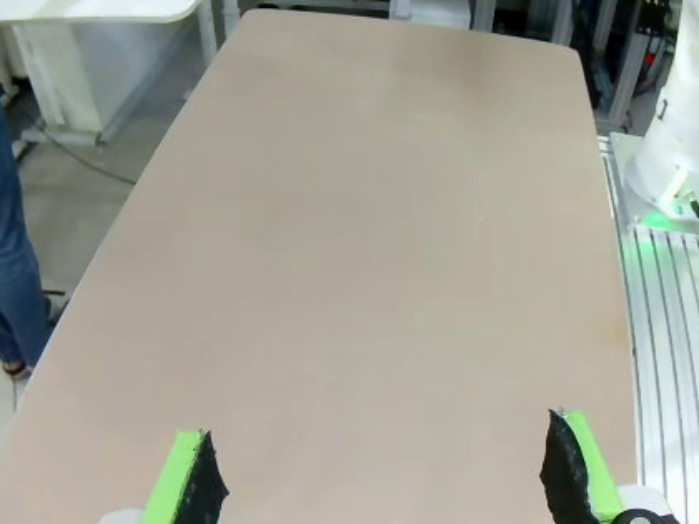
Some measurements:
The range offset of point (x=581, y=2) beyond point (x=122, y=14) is 1057 mm.
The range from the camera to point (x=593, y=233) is 695 mm.
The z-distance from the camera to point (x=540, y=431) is 529 mm.
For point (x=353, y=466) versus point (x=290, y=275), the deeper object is point (x=290, y=275).
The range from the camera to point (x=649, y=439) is 667 mm.
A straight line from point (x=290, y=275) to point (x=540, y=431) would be 303 mm long.
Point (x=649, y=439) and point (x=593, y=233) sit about 267 mm from each other.
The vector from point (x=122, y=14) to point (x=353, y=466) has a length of 979 mm.
